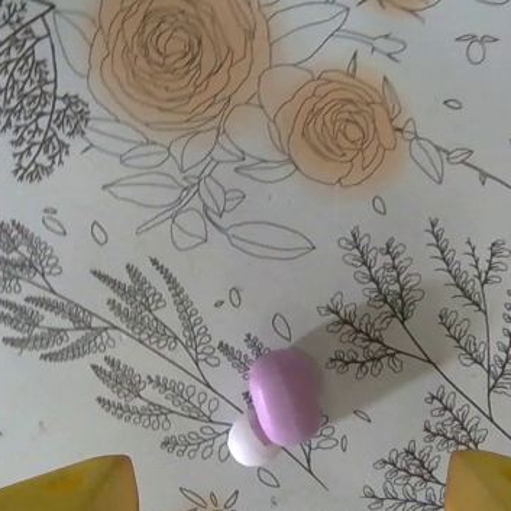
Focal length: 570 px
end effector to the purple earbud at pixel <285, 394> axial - 30 mm
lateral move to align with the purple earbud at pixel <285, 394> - Left by 1 mm
